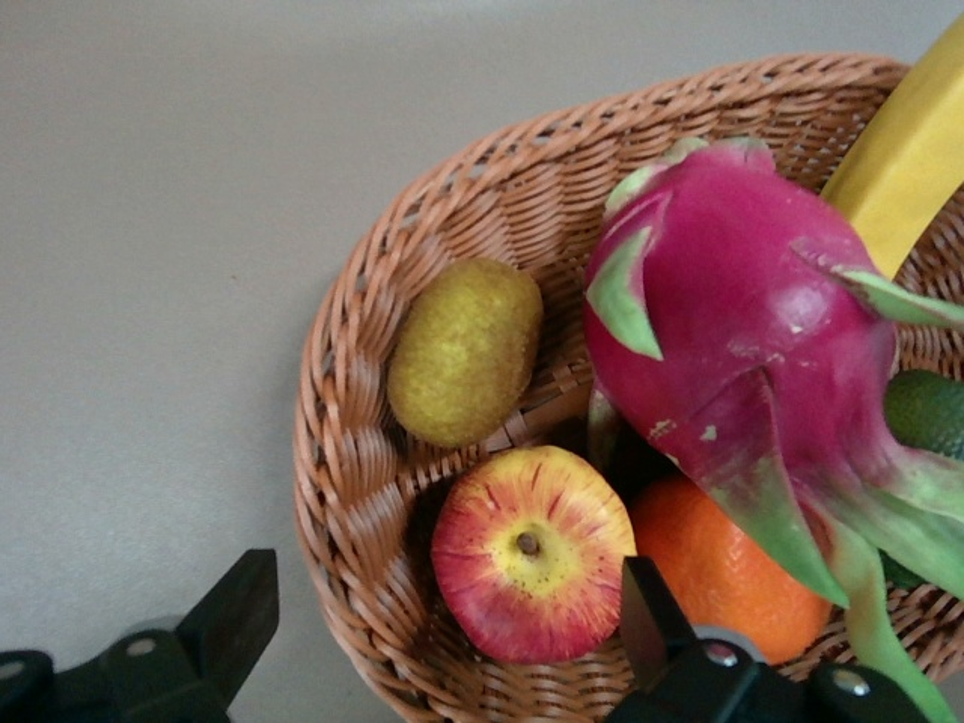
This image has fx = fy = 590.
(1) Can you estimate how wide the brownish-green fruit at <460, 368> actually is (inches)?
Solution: 1.9 inches.
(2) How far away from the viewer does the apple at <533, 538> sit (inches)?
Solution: 7.3 inches.
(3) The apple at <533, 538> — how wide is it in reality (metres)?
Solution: 0.065 metres.
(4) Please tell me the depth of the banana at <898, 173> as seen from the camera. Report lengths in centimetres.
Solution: 22.4 centimetres.
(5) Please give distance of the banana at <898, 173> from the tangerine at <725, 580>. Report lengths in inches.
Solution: 6.7 inches.
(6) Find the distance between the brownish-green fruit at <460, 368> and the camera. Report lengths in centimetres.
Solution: 19.0 centimetres.
